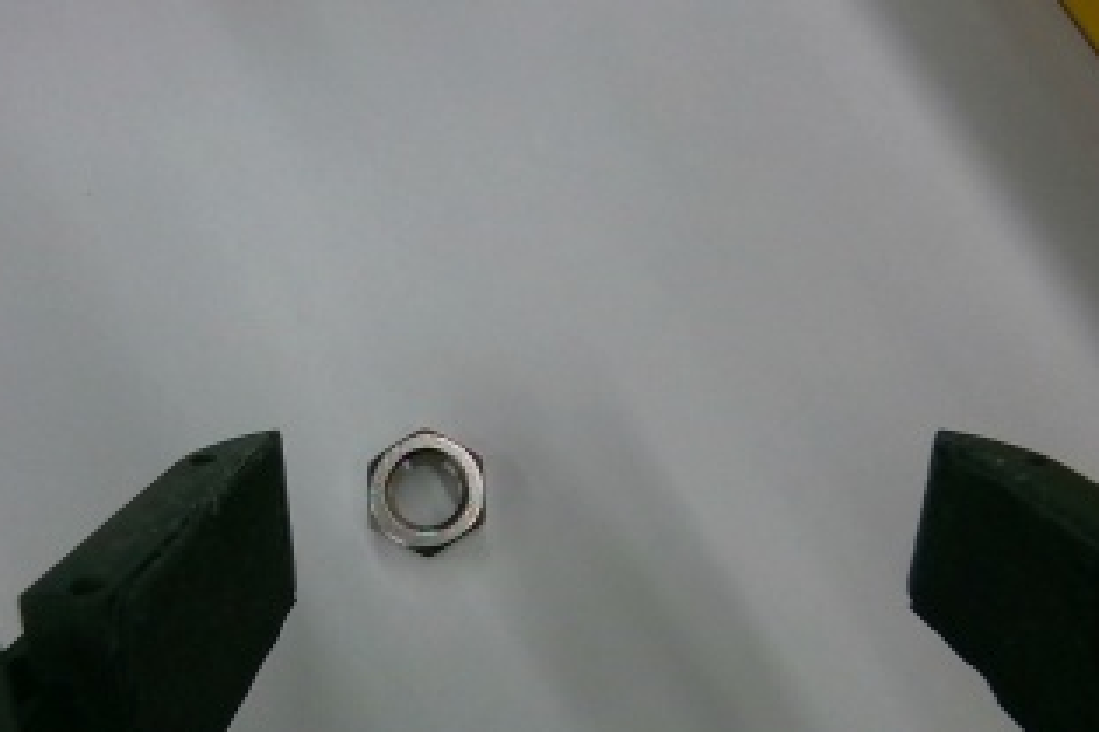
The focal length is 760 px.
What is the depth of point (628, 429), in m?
0.155
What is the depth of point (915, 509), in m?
0.158
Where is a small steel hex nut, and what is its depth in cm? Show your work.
Pixel: (425, 446)
Edges: (427, 432), (427, 555)
Apparent size = 555 − 432 = 123 px
True size ≈ 2.2 cm
Depth = focal length × true size ÷ apparent size = 760 × 2.2 ÷ 123 = 13.6 cm
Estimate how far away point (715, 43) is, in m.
0.176
